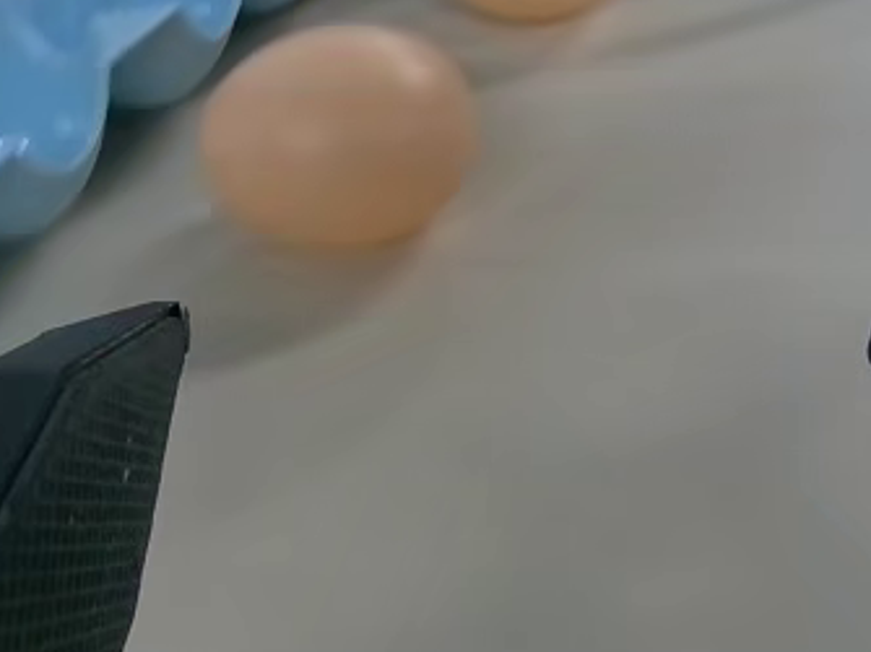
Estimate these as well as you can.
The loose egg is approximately 5 centimetres in width.
